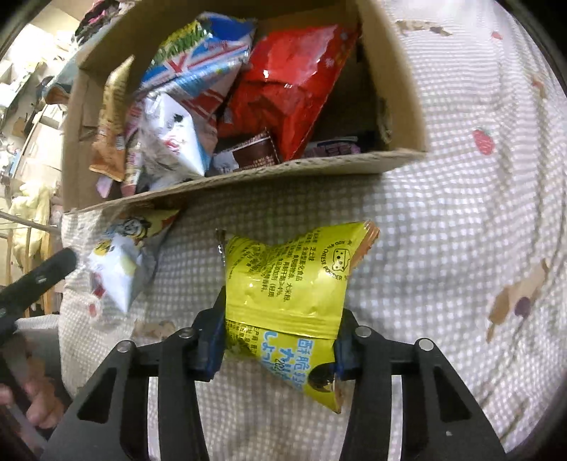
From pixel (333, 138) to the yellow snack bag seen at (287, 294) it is 109 mm.
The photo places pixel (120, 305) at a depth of 117 mm.
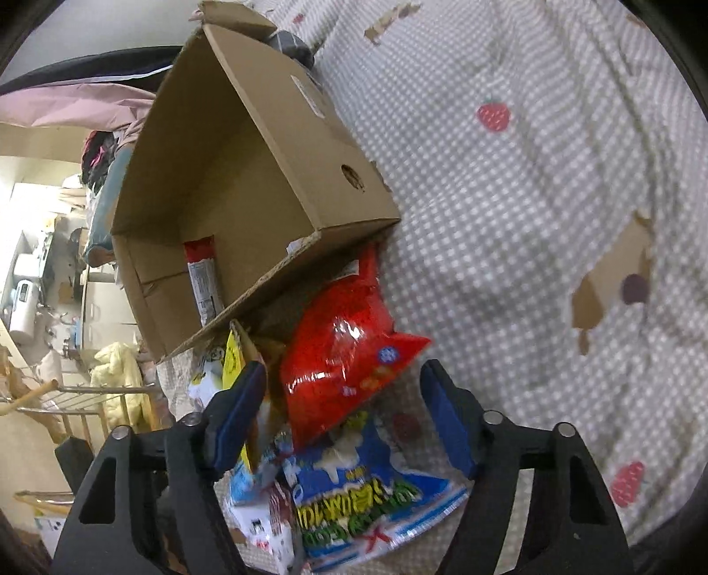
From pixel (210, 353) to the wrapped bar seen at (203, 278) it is 87 mm.
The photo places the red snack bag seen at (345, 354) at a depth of 113 mm.
